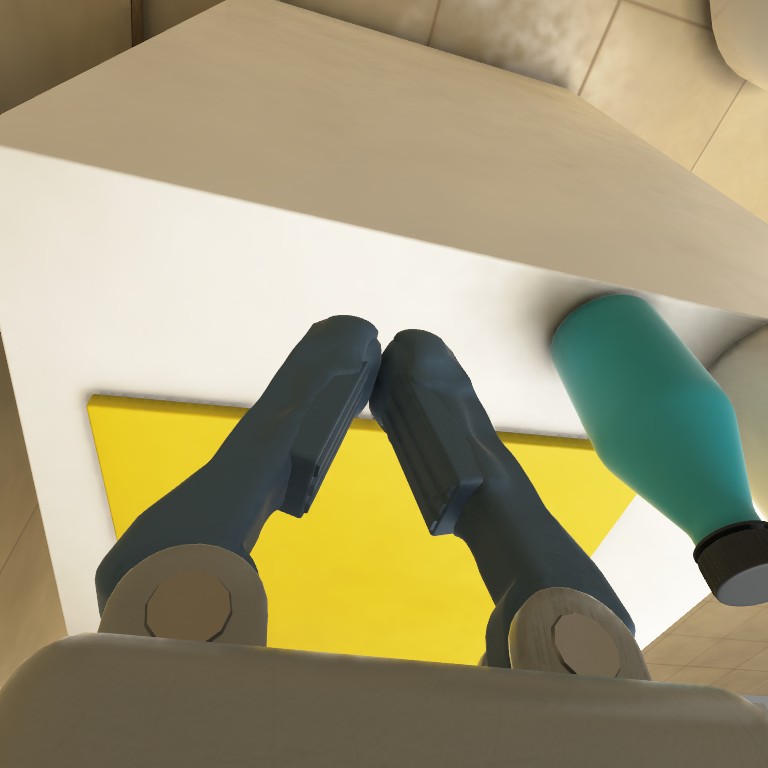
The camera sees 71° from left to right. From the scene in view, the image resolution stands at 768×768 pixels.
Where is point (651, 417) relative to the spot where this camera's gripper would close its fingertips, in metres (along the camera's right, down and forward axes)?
(0.119, 0.020, 0.113)

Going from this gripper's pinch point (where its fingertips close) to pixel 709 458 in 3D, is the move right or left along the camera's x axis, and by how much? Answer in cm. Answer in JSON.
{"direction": "right", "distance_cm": 13.6}

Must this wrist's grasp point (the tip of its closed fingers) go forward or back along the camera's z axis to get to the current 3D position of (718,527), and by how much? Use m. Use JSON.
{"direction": "forward", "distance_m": 0.084}

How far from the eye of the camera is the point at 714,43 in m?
0.971

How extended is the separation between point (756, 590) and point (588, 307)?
0.156 meters

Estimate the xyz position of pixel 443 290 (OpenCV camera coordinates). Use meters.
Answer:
(0.033, -0.051, 0.294)

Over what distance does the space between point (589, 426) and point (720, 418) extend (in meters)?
0.056

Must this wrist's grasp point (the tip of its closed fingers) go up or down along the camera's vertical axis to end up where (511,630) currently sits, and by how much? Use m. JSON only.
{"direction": "down", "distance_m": 0.039}

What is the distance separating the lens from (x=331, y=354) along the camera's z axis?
4.08 inches

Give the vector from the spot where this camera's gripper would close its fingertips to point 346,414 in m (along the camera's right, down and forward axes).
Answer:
(-0.005, 0.011, -0.026)

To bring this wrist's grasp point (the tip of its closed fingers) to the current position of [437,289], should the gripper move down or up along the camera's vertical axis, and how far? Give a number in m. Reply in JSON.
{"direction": "up", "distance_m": 0.046}

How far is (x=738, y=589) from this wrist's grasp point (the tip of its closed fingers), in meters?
0.173

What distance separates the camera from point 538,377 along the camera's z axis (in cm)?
33.8

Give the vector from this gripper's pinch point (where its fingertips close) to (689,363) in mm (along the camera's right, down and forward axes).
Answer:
(145, -4, 128)

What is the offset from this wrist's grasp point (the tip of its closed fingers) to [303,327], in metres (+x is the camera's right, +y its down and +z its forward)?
(-0.044, -0.027, 0.182)

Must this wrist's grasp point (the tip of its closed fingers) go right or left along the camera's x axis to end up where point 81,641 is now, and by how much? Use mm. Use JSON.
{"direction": "left", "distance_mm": 22}

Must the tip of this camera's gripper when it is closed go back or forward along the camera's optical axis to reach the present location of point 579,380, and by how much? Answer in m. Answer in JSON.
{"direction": "forward", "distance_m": 0.156}

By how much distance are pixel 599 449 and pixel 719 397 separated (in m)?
0.056

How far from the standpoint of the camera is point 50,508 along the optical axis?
0.393 metres

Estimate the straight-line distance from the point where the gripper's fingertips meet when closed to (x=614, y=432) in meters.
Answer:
0.167
